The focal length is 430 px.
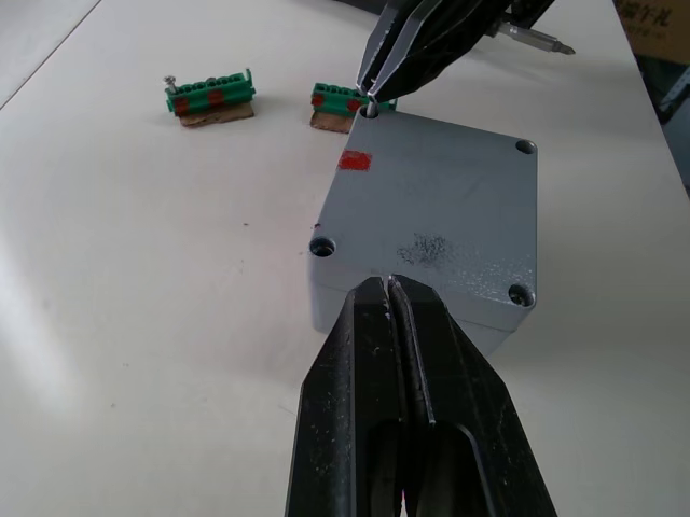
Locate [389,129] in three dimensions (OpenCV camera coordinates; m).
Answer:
(0.017, -0.049, 0.163)

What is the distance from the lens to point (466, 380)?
0.063 m

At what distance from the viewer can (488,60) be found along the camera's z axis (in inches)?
11.70

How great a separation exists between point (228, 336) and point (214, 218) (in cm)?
6.3

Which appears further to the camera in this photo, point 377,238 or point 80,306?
point 80,306

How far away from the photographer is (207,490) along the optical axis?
143 millimetres

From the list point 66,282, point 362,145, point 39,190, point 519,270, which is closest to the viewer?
point 519,270

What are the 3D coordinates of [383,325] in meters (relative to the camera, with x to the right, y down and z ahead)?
(0.006, 0.012, 0.073)

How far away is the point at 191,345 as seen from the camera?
171mm

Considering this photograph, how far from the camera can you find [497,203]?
0.149 m

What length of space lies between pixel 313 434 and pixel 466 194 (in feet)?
0.372

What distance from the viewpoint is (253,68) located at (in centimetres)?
27.5

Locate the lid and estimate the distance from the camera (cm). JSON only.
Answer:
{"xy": [431, 205], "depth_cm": 14.6}

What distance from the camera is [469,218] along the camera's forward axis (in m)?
0.144

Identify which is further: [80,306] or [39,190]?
[39,190]

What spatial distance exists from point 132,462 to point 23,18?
31.4cm

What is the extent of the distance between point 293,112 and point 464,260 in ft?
0.538

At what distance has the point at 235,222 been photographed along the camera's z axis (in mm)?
207
